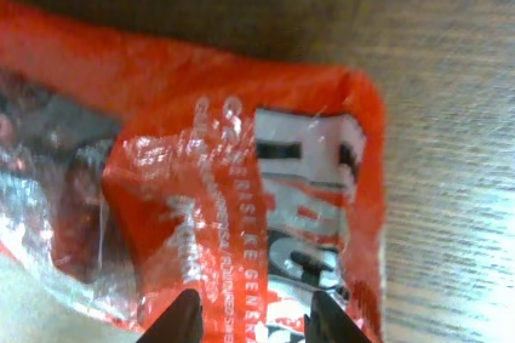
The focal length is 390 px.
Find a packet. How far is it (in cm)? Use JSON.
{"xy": [160, 163], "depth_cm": 9.3}
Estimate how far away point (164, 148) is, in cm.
9.2
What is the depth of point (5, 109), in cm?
10.2
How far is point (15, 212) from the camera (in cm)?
10.9
